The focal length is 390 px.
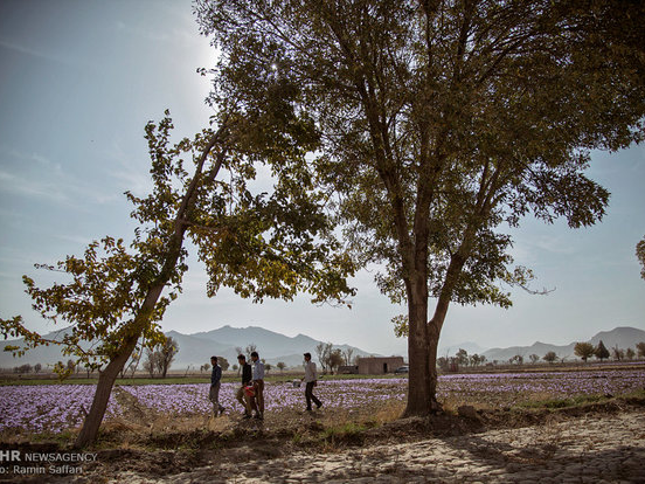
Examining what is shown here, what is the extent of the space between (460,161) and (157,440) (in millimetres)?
11134

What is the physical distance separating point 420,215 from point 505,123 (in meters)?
3.77

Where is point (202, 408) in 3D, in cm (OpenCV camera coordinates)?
(-515, 716, 1688)

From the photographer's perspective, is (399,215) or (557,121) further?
(399,215)

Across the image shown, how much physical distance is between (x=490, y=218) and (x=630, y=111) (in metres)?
4.72

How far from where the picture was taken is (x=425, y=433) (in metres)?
9.77

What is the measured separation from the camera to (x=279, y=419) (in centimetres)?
1316

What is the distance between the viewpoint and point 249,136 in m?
10.4

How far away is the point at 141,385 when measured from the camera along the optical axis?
36.9m

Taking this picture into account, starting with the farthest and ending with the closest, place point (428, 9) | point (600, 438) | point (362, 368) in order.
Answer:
point (362, 368)
point (428, 9)
point (600, 438)

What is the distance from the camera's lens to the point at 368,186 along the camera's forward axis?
13.3 meters

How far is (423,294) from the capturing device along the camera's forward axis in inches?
458

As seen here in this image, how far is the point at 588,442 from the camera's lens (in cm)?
739

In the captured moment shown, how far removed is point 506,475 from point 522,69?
11.0 meters

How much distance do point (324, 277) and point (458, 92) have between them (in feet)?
18.8

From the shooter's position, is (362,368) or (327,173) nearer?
(327,173)

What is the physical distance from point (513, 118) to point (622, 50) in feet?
8.84

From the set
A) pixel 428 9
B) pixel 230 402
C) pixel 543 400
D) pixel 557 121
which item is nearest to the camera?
pixel 557 121

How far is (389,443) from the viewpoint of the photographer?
8971 mm

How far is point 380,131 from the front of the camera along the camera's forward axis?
12.4 meters

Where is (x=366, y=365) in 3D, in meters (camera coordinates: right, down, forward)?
(7.39, 20.68, 65.47)

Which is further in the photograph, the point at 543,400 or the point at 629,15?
the point at 543,400

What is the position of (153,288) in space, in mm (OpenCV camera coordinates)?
(-4113, 1121, 9581)
